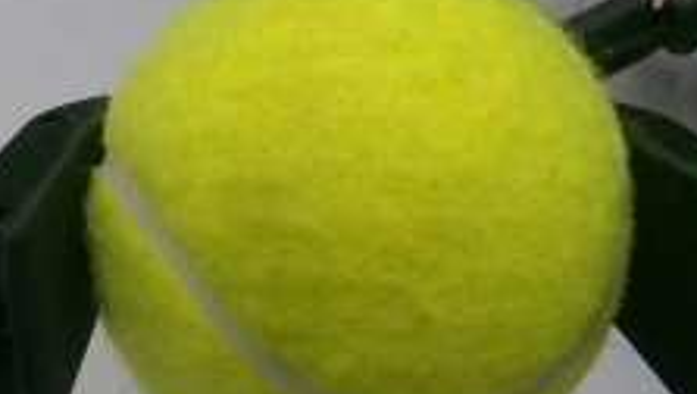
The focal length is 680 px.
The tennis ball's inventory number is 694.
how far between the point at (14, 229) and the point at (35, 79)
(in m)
0.210
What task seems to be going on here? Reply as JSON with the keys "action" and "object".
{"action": "grasping", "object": "tennis ball"}
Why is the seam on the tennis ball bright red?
The seam isn't red; it's a pale whitish grey.
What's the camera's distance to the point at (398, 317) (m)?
0.073
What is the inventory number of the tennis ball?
It's 694.
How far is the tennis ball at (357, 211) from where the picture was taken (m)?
0.071
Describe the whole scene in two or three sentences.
A fuzzy bright yellow tennis ball with a pale curved seam fills most of the view. Dark gripper parts sit on either side of it. The background is a plain, light grey or white surface.
